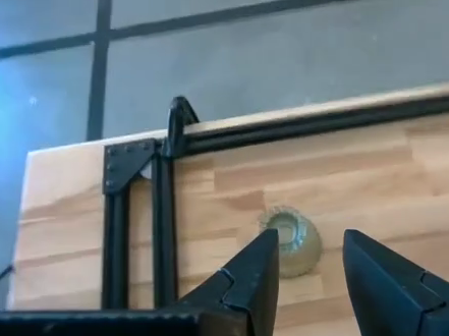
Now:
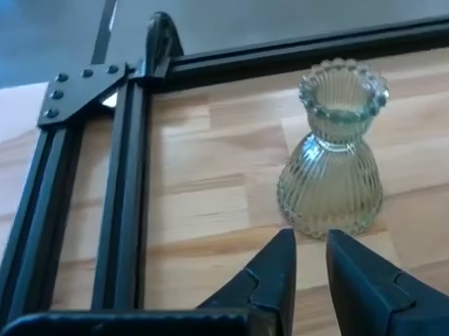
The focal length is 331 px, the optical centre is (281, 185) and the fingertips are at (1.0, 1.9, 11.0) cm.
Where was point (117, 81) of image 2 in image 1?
[150, 156]
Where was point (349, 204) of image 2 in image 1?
[303, 253]
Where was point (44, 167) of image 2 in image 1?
[111, 224]
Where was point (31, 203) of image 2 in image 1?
[108, 250]
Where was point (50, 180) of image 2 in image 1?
[117, 236]
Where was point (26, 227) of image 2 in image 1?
[109, 266]
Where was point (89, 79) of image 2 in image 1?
[131, 154]
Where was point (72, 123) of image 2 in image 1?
[124, 191]
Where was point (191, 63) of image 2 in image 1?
[202, 140]
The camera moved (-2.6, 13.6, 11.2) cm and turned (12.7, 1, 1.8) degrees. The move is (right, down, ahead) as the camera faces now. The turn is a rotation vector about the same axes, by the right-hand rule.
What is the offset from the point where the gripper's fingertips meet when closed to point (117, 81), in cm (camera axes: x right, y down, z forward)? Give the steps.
In image 1: (150, 156)
Lens distortion: small
With the camera's turn undone = (150, 156) rotated by (-12.7, -1, -1.8) degrees = (143, 234)
Parallax in y = 234 - 81 = 153 px
Pixels from centre = 234 - 185 = 49 px
Depth = (focal length × move down - pixels from centre × move ahead) / parallax = (331 × 13.6 - 49 × 11.2) / 153 = (4501.6 - 548.8) / 153 = 3952.8 / 153 = 25.8 cm
Right of the camera = (x - centre x) × depth / focal length = (117 - 281) × 25.8 / 331 = -12.8 cm
Down from the camera = (y - centre y) × depth / focal length = (81 - 185) × 25.8 / 331 = -8.1 cm
From the fingertips = (right, down, depth) - fingertips = (-12.8, -8.1, 25.8) - (1.0, 1.9, 11.0) = (-13.8, -10.0, 14.8) cm
Would the fingertips close on that exact spot? no
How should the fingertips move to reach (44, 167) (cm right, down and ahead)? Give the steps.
In image 1: (111, 224)
Lens distortion: small
With the camera's turn undone = (111, 224) rotated by (-12.7, -1, -1.8) degrees = (97, 308)
Parallax in y = 308 - 167 = 141 px
Pixels from centre = 308 - 185 = 123 px
Depth = (focal length × move down - pixels from centre × move ahead) / parallax = (331 × 13.6 - 123 × 11.2) / 141 = (4501.6 - 1377.6) / 141 = 3124 / 141 = 22.2 cm
Right of the camera ≈ -16.2 cm
Down from the camera ≈ -1.2 cm
From the fingertips = (right, down, depth) - fingertips = (-16.2, -1.2, 22.2) - (1.0, 1.9, 11.0) = (-17.2, -3.1, 11.2) cm
Would the fingertips close on that exact spot? no
